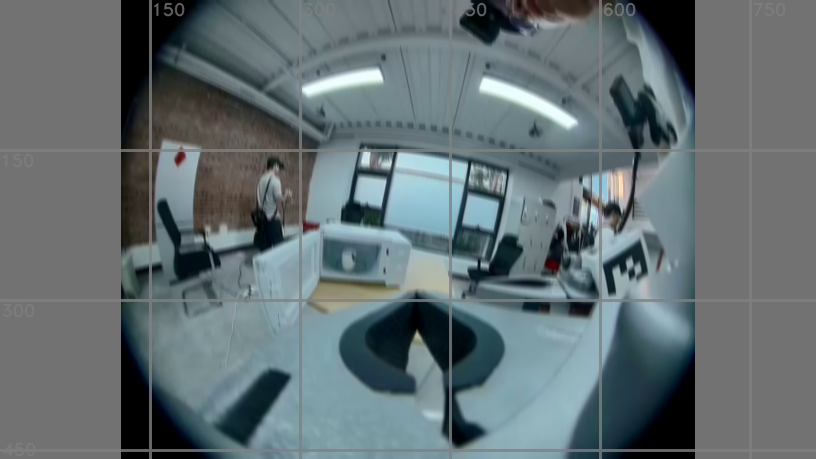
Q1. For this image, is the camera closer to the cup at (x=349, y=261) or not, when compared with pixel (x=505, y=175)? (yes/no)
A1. yes

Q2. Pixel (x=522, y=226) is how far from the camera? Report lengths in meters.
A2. 2.00

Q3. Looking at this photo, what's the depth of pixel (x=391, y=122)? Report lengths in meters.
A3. 2.29

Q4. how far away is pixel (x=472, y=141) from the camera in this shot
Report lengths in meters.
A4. 2.25

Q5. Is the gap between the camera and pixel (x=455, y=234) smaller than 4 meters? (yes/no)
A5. yes

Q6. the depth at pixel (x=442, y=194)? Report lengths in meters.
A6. 2.77

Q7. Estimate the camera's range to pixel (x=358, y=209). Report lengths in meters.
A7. 2.45

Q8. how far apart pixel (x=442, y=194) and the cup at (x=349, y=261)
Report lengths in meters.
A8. 2.52

